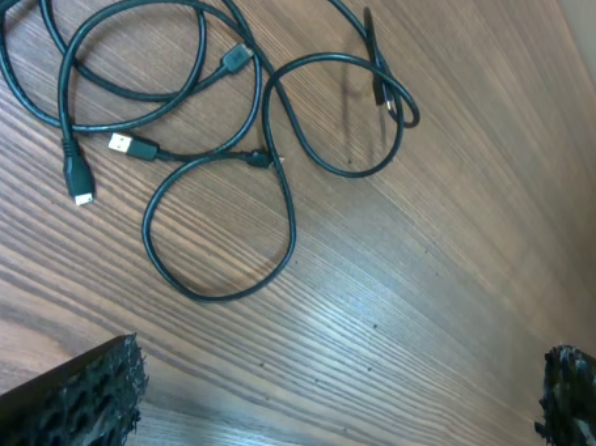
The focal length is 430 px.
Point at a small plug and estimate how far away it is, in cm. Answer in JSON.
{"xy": [77, 170], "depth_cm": 27.5}
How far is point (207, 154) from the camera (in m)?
0.331
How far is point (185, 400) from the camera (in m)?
0.355
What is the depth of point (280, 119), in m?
0.366
